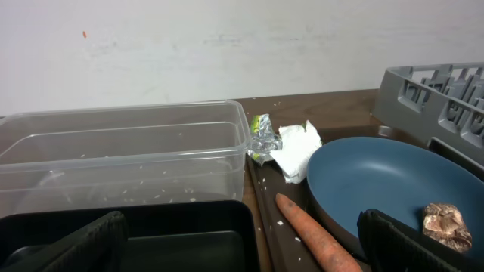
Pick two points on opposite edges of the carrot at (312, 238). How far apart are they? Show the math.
True size ≈ 2.5 cm
Endpoints: (306, 245), (323, 228)
Size in the image = √((323 − 306)² + (245 − 228)²) = 24 px
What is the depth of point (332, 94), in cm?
64.7
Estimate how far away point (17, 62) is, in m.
0.505
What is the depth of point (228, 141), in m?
0.382
